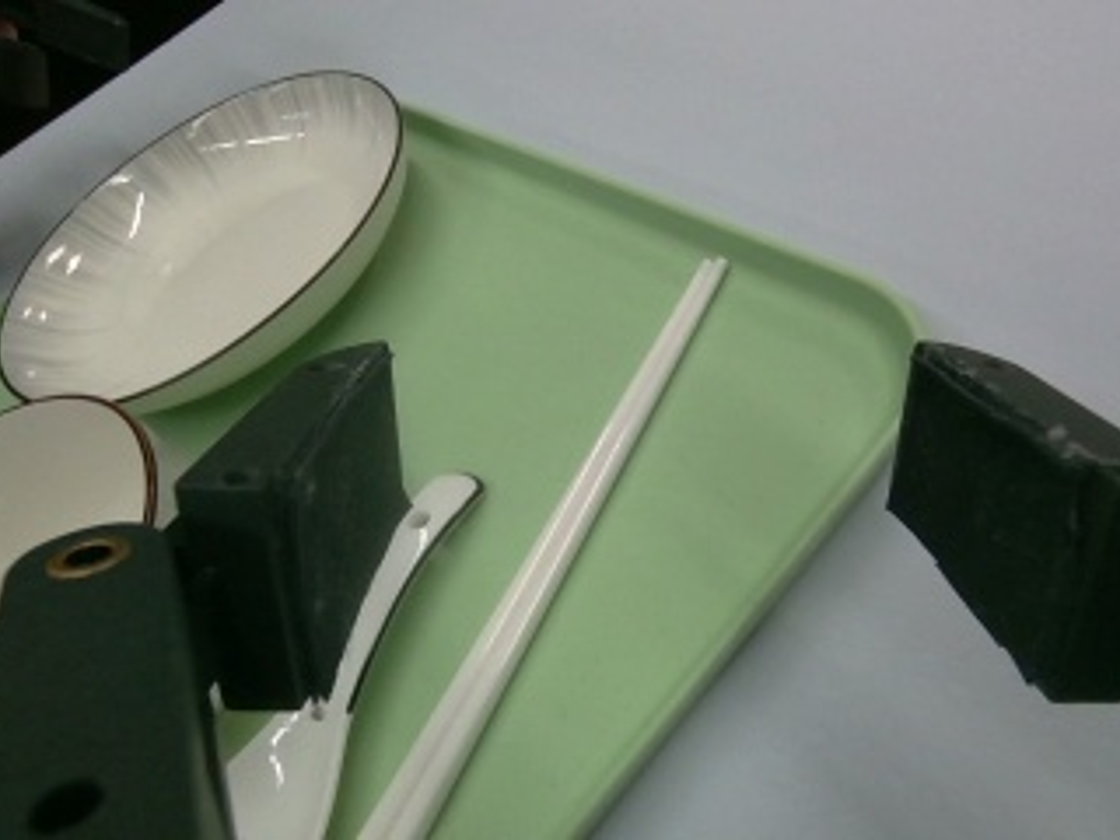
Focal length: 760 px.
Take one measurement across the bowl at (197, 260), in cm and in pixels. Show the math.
True size: about 17.6 cm
Edges: (19, 394), (397, 111)
Size in pixels = sqrt((397 - 19)^2 + (394 - 111)^2) = 472 px
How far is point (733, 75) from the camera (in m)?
0.294
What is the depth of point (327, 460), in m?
0.081
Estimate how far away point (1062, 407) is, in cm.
8.4
